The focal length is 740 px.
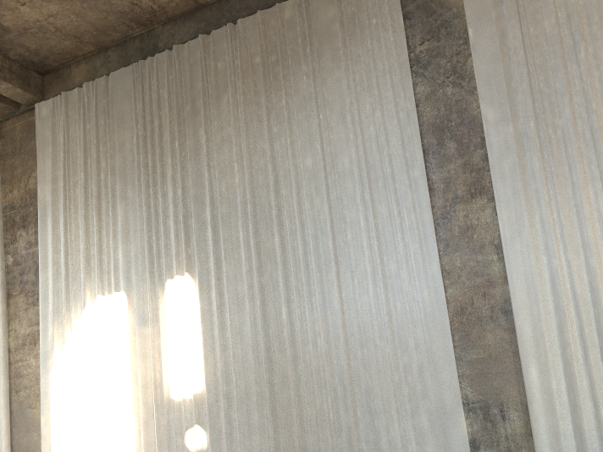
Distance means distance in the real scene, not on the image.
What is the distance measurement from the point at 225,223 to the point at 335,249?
6.88 feet

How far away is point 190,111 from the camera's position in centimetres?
1330

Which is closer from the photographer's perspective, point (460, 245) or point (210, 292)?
point (460, 245)

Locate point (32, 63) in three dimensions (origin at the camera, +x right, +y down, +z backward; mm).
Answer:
(-5239, -3154, -15173)

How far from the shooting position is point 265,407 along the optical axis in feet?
37.0

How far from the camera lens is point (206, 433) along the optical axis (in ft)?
38.4

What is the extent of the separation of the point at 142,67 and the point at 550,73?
24.3 feet

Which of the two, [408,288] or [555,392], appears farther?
[408,288]

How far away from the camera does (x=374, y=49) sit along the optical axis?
38.8 feet

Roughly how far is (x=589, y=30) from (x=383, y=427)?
20.2ft

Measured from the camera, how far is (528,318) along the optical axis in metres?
9.64

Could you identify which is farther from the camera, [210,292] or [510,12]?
[210,292]

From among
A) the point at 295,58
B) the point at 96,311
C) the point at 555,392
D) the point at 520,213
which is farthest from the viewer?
the point at 96,311

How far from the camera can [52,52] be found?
14879 millimetres

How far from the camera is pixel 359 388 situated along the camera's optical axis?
10.6 m

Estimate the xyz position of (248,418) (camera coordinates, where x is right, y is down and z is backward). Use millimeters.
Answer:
(-819, 2971, -11322)

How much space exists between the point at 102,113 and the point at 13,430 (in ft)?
20.1

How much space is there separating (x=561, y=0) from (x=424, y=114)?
243 centimetres

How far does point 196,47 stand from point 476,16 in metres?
5.08

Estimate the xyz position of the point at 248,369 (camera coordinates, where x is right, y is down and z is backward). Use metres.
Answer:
(-0.83, 2.24, -11.54)

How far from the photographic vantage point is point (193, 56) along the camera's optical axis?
1358cm

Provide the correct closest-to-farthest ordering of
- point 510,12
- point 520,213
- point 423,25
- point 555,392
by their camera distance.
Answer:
point 555,392, point 520,213, point 510,12, point 423,25

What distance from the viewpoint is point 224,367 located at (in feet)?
38.5
